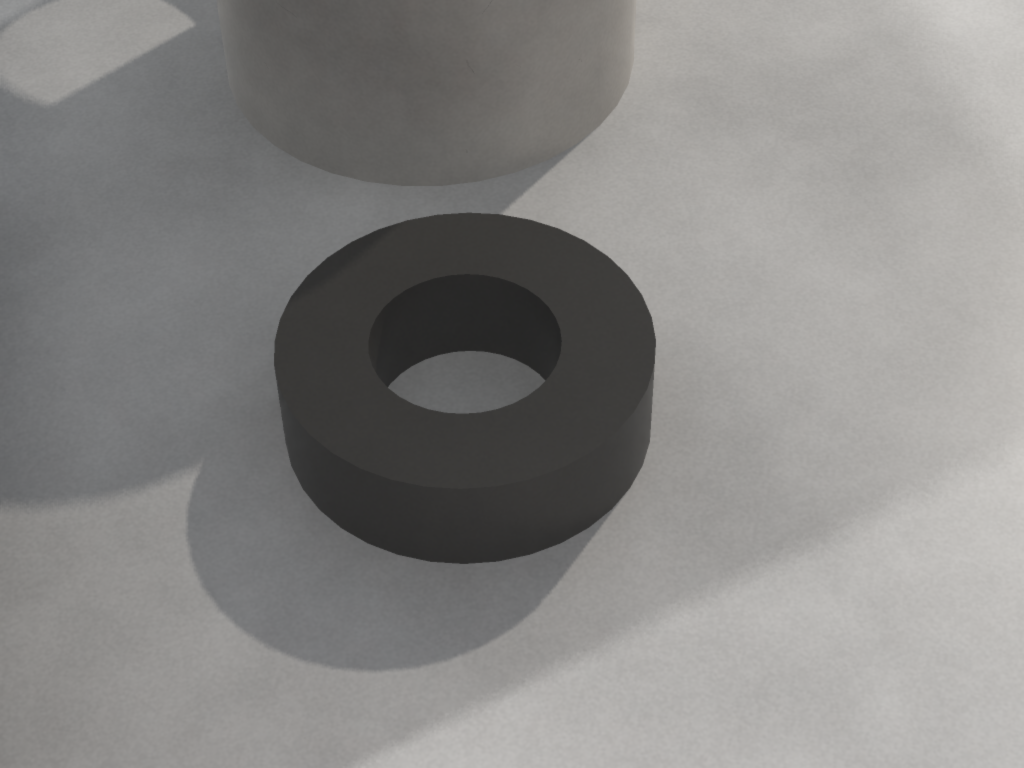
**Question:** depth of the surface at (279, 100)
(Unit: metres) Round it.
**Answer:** 0.37 m.

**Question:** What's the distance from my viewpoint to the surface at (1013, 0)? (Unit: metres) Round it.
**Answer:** 0.41 m.

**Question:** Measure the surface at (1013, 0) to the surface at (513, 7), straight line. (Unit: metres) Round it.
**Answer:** 0.13 m.

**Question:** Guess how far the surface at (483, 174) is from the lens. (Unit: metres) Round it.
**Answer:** 0.38 m.

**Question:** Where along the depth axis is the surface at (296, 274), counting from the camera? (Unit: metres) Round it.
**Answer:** 0.36 m.

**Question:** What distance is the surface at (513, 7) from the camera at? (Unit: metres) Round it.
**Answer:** 0.35 m.

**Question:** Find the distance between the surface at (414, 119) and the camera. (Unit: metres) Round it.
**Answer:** 0.36 m.

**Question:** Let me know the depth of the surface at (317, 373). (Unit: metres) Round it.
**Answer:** 0.32 m.

